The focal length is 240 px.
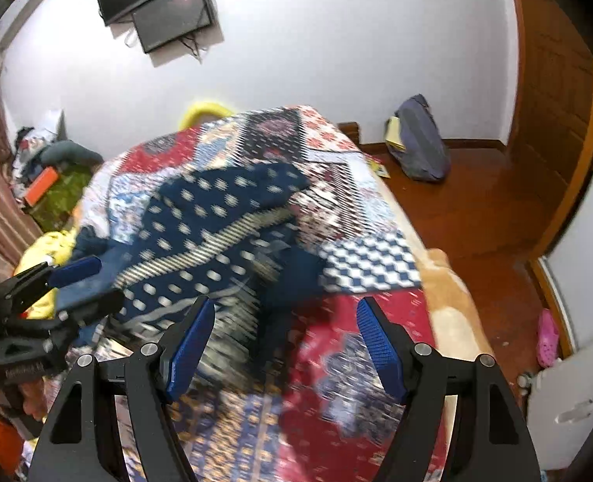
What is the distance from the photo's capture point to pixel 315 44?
890mm

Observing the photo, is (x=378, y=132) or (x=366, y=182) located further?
(x=378, y=132)

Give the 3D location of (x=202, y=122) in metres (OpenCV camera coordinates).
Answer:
(-0.518, -0.670, 1.156)

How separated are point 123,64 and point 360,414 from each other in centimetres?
162.9

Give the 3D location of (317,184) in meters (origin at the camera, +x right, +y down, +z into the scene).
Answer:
(0.040, -0.107, 0.441)

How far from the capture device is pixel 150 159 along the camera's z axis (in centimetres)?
54.4

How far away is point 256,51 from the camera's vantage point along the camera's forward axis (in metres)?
0.904

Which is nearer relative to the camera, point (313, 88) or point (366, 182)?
point (366, 182)

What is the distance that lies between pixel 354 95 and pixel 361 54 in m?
0.248

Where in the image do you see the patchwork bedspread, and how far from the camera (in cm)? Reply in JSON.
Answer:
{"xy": [369, 255], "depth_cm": 29.3}

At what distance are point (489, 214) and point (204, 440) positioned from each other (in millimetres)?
1360

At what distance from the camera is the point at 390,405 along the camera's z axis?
160mm

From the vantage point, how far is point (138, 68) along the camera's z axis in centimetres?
83.6

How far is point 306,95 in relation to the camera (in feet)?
3.650

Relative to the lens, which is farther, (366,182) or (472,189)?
(472,189)

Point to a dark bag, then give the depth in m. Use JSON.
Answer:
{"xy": [420, 146], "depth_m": 1.062}

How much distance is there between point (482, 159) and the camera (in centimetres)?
120.8

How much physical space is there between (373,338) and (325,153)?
1.566 feet

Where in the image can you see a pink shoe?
[547,337]

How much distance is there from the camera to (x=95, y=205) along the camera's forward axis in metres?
0.454

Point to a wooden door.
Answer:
[556, 80]
